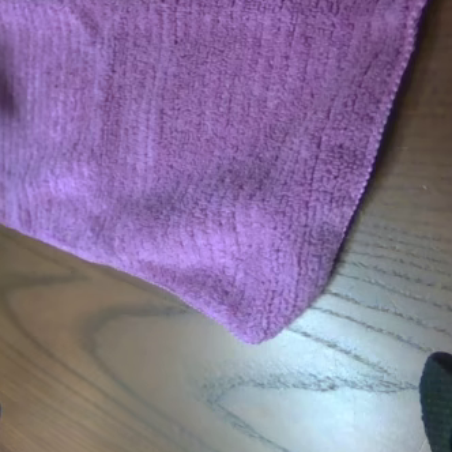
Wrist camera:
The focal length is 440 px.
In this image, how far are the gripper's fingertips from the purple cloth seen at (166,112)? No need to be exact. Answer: Roughly 153 millimetres.
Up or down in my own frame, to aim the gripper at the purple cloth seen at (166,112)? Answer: Up.
